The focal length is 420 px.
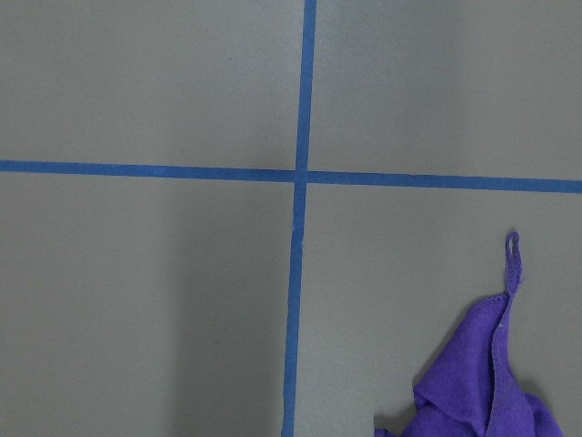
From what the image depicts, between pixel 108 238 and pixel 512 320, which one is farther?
pixel 108 238

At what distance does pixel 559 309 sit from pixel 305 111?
0.252 m

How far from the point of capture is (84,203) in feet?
1.187

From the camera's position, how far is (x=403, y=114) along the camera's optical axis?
0.338 metres

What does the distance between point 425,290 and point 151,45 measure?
1.005 feet

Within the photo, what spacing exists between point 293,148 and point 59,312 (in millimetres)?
244

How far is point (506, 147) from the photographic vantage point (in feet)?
1.081

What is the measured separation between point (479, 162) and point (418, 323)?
0.136m

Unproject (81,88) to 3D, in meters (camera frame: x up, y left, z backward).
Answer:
(0.112, 0.183, -0.366)

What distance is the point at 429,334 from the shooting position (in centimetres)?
33.2

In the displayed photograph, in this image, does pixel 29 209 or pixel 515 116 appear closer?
pixel 515 116

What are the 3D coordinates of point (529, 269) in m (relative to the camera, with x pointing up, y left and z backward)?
(-0.041, -0.184, -0.325)

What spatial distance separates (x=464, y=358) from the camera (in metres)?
0.308

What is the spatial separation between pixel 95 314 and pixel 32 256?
0.252 ft

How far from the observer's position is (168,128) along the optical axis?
14.05 inches

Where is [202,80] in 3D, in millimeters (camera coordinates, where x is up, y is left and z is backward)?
(115, 76, -355)

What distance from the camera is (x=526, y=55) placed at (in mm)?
330

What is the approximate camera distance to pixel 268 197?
1.137 ft

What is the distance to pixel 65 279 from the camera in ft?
1.184

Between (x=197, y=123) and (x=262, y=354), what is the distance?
199 mm

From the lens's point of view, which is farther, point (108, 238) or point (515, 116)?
point (108, 238)
